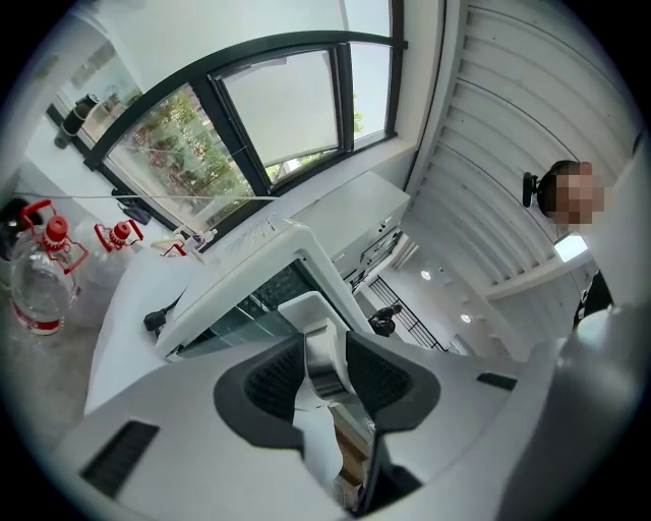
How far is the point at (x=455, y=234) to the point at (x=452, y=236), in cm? 6.9 cm
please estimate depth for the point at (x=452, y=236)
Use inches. 75.7 in
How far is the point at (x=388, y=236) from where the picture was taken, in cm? 131.1 cm
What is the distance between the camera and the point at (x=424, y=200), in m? 2.012 m
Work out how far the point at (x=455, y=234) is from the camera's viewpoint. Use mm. 1858 mm
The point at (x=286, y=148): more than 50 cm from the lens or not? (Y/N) Y
